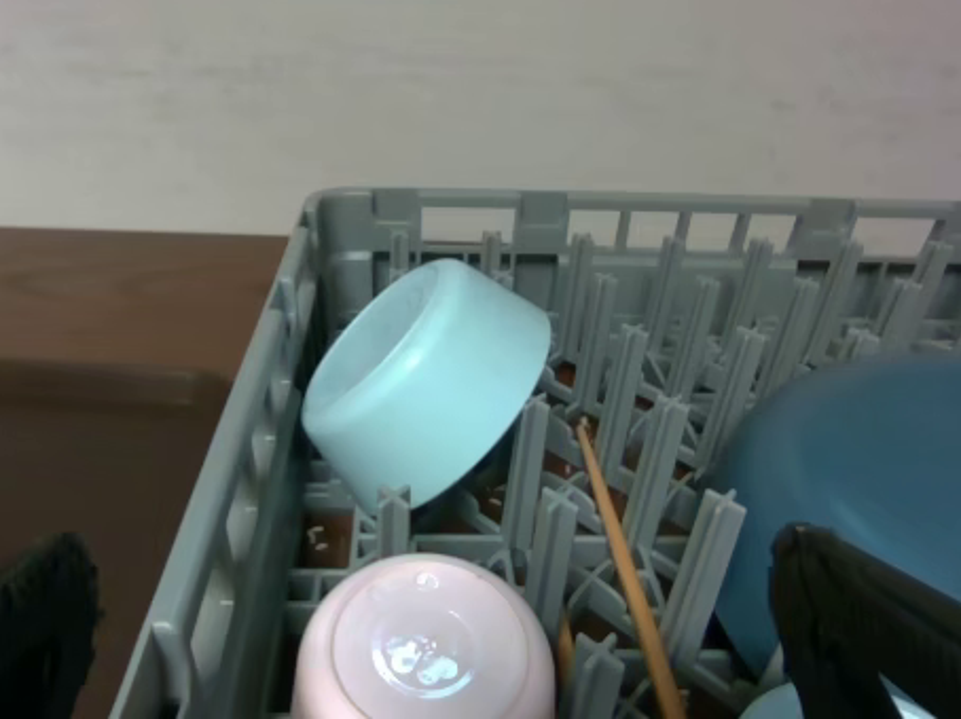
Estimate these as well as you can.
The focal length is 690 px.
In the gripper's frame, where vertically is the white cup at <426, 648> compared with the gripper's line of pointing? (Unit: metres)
0.05 down

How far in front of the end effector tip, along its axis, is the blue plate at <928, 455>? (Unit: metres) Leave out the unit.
0.12

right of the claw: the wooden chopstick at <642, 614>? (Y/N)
Y

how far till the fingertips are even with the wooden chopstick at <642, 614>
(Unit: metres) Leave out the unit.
0.12

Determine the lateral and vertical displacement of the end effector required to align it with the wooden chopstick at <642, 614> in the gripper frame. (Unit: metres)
0.08 right, 0.13 down

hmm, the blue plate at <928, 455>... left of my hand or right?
right

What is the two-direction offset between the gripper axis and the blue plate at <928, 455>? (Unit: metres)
0.17 right, 0.06 down

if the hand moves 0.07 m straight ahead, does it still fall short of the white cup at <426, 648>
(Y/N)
N

